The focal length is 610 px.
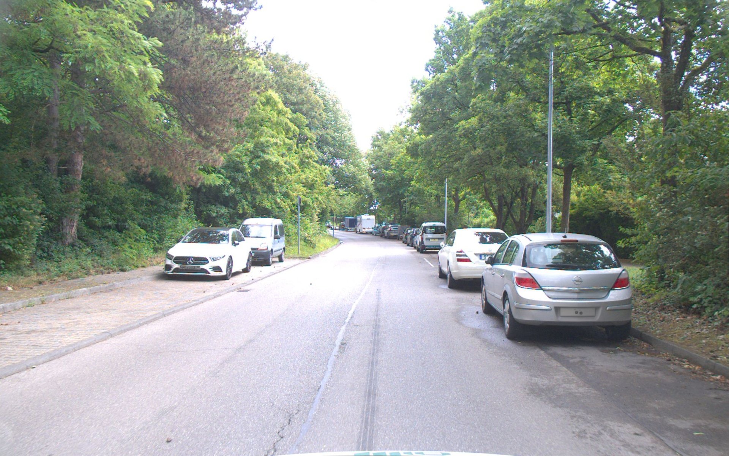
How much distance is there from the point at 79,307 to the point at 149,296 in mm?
1997

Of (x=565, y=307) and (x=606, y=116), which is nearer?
(x=565, y=307)

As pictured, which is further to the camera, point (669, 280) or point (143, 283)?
point (143, 283)

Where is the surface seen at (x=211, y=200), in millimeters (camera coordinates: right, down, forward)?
(-7769, -1094, 29991)

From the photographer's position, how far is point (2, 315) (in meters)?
10.00

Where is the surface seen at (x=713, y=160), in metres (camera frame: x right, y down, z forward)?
(5.13, -0.90, 9.17)

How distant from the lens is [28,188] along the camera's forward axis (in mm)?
15311

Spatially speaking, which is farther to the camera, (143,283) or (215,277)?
(215,277)

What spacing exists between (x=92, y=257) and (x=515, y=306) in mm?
14178

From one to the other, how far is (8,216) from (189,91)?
239 inches

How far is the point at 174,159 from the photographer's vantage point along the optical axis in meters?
21.0

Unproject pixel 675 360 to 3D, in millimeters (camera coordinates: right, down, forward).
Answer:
(3544, 1504, 7123)

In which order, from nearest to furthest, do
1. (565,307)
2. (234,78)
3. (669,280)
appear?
(565,307), (669,280), (234,78)

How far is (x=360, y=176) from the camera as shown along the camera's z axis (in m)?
65.3

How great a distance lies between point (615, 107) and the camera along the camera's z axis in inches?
748

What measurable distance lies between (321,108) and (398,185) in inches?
641

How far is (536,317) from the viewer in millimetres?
8263

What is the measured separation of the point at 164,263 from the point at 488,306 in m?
13.3

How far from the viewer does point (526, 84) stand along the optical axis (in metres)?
20.5

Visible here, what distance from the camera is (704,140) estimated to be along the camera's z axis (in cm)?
963

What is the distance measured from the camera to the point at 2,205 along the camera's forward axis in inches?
537

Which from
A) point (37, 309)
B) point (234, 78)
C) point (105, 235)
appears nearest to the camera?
point (37, 309)

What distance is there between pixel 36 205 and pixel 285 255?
43.8 ft
